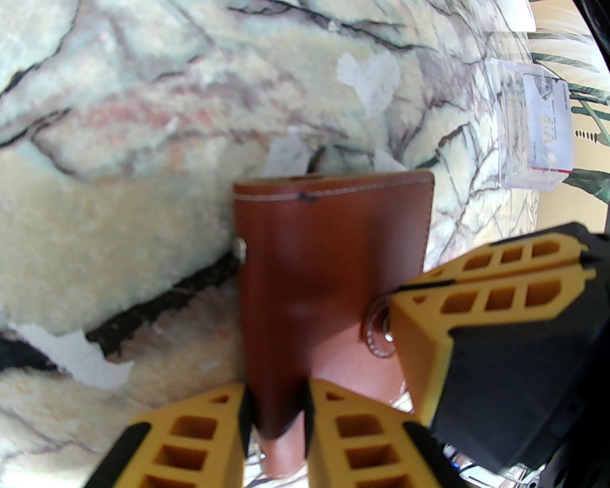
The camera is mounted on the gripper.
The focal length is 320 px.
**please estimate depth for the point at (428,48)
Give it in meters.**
0.115 meters

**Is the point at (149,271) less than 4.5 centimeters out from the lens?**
nope

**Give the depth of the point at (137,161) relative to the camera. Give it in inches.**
2.4 inches

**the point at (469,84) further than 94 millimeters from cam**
yep

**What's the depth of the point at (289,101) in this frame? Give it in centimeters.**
7.9 centimeters

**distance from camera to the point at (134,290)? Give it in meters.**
0.066 meters

